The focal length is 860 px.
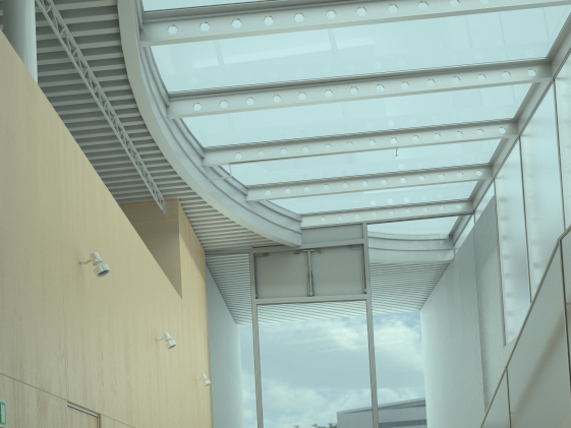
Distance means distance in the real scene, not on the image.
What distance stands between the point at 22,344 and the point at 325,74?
6.11m

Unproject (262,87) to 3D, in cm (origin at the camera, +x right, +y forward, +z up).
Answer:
(-25, 1072, 137)

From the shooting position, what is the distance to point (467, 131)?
12.4 meters

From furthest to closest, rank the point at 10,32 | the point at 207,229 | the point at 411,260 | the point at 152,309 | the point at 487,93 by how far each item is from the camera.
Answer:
the point at 411,260
the point at 207,229
the point at 487,93
the point at 152,309
the point at 10,32

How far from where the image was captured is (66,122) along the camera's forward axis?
9.94m

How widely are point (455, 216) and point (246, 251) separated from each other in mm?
3713

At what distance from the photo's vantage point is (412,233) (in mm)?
15501

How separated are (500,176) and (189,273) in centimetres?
491

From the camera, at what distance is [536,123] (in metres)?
11.4

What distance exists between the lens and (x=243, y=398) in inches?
577

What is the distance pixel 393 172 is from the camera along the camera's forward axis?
45.8ft

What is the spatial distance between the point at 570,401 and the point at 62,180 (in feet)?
13.0

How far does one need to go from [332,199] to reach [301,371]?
115 inches

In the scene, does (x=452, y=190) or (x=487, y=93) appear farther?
(x=452, y=190)

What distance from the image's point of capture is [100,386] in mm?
7042

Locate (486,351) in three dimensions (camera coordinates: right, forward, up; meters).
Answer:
(3.38, 14.38, -2.24)

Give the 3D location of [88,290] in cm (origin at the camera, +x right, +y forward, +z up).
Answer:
(-154, 702, -61)

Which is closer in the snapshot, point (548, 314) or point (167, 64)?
point (548, 314)

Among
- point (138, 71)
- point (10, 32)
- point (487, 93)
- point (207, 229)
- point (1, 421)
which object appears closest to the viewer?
point (1, 421)

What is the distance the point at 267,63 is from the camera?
33.5 feet

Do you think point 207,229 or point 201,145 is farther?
point 207,229

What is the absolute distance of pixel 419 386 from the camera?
14626 millimetres

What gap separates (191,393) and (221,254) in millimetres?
3692
